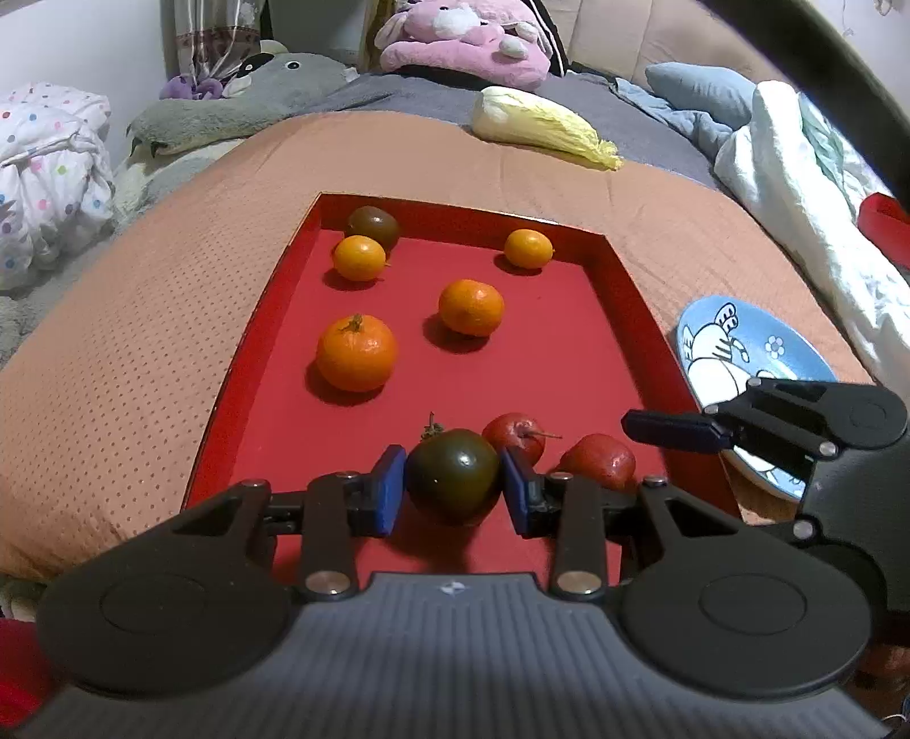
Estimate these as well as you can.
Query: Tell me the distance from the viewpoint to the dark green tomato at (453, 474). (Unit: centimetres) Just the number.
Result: 14.0
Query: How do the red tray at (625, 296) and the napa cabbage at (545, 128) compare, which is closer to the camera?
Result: red tray
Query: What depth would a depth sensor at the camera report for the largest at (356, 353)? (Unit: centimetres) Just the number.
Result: 19.9
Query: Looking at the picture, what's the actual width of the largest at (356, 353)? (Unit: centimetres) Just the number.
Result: 4.0
